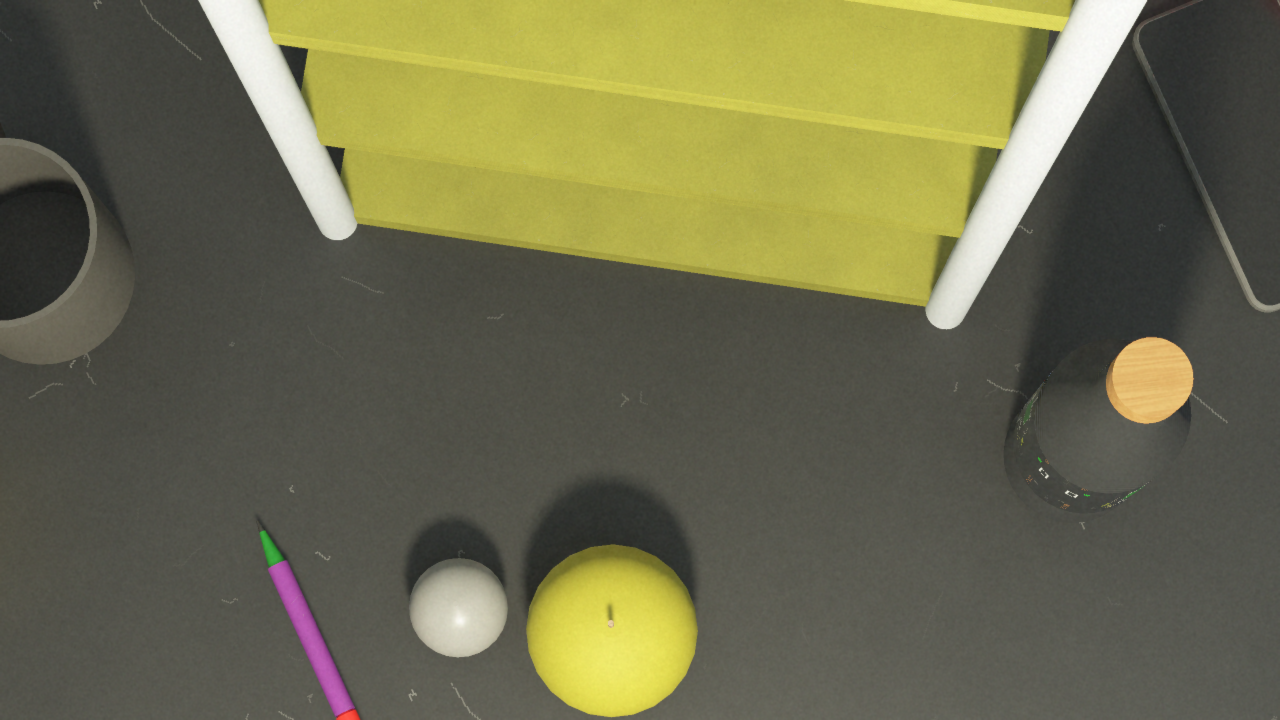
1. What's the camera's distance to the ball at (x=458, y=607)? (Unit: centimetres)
The ball at (x=458, y=607) appears at a camera distance of 134 centimeters.
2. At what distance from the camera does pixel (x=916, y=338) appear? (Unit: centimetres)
The depth of pixel (x=916, y=338) is 140 centimeters.
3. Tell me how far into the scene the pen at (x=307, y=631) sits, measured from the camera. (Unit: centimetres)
Seen from the camera, the pen at (x=307, y=631) lies at a depth of 138 centimeters.
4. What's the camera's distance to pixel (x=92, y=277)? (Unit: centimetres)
The camera is separated from pixel (x=92, y=277) by 132 centimeters.
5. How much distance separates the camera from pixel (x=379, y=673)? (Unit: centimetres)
Looking through the camera, pixel (x=379, y=673) is about 138 centimeters away.
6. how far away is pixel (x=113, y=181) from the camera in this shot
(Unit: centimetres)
From where the picture was taken, pixel (x=113, y=181) is about 142 centimeters away.
